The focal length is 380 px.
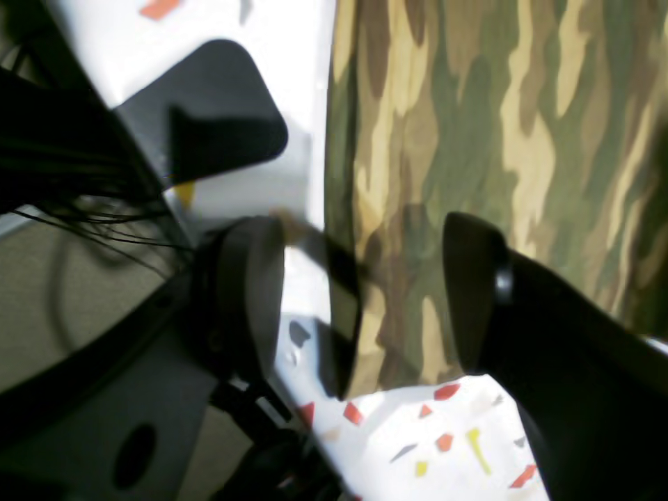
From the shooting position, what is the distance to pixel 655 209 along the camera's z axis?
17.8cm

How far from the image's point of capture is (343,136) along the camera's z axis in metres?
0.123

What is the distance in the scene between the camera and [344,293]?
134mm

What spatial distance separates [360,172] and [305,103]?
0.027m

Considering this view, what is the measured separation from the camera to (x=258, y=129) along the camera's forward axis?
117 millimetres

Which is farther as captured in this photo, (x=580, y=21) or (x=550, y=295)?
(x=580, y=21)

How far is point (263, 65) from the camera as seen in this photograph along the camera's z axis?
114mm

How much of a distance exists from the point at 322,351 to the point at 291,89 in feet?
0.288

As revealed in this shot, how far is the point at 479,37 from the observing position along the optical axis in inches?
5.19

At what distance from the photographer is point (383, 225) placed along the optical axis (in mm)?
133

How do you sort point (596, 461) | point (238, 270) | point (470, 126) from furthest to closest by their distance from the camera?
point (470, 126) → point (238, 270) → point (596, 461)

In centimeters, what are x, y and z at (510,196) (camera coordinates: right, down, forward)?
(7.1, -2.2, 14.8)

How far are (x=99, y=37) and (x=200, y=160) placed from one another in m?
0.038

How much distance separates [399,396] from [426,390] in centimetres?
1.2

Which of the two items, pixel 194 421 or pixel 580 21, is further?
pixel 580 21

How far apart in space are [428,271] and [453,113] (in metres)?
0.058

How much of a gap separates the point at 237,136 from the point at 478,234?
7.5cm

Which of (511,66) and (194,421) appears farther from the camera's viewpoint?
(511,66)

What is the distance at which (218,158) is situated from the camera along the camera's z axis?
11.6 centimetres

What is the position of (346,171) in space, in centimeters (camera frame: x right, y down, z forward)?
(0.5, -2.6, 12.5)

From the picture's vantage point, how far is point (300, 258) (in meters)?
0.129

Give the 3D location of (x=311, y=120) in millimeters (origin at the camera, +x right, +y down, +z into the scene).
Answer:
(-7, -41, 120)

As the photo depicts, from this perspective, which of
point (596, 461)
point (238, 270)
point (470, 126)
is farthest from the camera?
point (470, 126)
